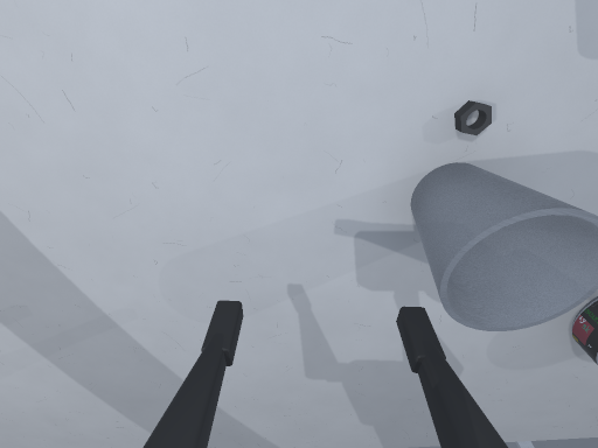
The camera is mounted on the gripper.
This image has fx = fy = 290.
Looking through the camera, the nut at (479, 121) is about 16.6cm away.
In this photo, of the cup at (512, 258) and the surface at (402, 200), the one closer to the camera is the cup at (512, 258).
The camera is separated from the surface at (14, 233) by 21.8cm.
